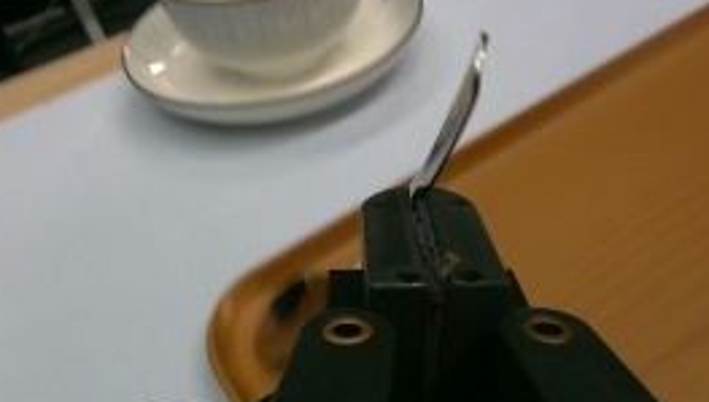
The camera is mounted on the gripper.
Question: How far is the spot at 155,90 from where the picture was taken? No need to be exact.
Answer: 33 centimeters

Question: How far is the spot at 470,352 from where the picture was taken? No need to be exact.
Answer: 8 centimeters

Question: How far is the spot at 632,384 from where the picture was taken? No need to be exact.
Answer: 6 centimeters

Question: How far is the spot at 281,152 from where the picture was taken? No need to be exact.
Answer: 31 centimeters

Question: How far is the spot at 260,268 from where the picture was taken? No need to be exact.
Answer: 24 centimeters

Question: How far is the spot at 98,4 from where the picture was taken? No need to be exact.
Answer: 199 centimeters

